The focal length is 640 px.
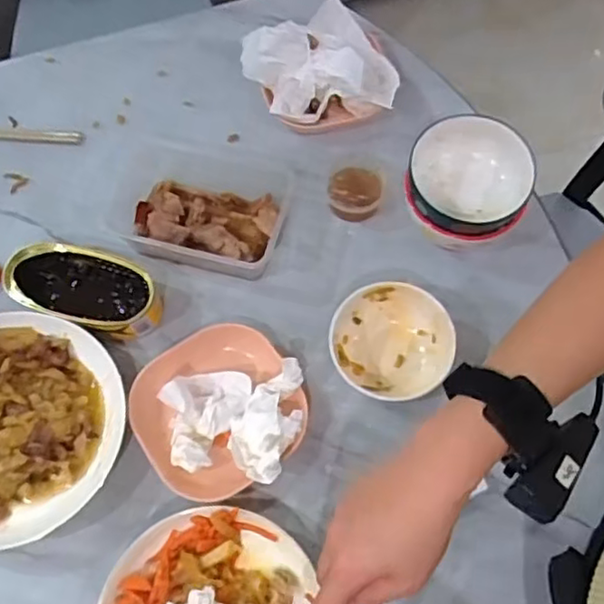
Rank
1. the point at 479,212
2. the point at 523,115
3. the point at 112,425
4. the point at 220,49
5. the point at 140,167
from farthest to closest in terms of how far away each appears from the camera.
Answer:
the point at 523,115 → the point at 220,49 → the point at 140,167 → the point at 479,212 → the point at 112,425

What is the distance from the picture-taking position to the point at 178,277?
65.0 cm

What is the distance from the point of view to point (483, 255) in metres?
0.655

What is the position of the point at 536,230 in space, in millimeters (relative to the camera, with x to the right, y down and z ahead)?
(241, -73, 656)

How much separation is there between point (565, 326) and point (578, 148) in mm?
1483

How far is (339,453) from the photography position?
57.0 cm

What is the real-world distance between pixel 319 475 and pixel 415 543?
191mm

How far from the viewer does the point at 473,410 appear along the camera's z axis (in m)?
0.387

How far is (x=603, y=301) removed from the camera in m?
0.390

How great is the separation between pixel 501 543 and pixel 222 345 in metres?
0.299

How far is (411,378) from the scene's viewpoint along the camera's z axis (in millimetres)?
591

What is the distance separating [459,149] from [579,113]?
1.240 metres

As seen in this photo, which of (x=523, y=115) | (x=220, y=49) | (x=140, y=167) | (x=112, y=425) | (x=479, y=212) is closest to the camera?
(x=112, y=425)

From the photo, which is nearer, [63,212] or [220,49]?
[63,212]

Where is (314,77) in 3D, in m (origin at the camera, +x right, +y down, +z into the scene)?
(0.013, -0.241, 0.684)

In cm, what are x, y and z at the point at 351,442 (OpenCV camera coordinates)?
(4.5, 12.7, 57.9)

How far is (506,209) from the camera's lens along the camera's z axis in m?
0.583

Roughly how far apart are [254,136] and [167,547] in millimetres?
442

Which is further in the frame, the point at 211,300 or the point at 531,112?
the point at 531,112

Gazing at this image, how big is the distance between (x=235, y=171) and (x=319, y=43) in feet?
0.586

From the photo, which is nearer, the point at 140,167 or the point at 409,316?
the point at 409,316

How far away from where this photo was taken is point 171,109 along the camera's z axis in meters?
0.746

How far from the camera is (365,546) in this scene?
0.386 m
